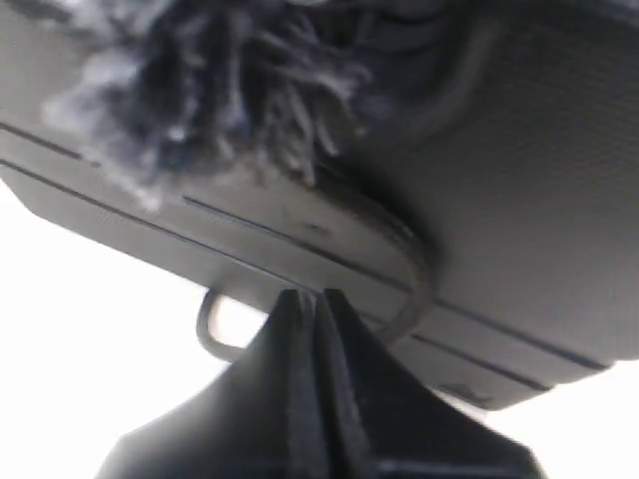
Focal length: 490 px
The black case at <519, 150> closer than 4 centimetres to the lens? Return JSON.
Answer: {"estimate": false}
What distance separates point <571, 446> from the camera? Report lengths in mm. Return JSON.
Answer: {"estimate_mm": 230}
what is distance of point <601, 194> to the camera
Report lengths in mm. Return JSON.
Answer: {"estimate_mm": 89}
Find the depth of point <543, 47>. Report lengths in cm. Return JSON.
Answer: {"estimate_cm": 7.1}
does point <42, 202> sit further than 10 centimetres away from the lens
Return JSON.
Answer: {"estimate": true}
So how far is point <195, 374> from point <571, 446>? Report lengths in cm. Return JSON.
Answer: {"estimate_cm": 18.1}
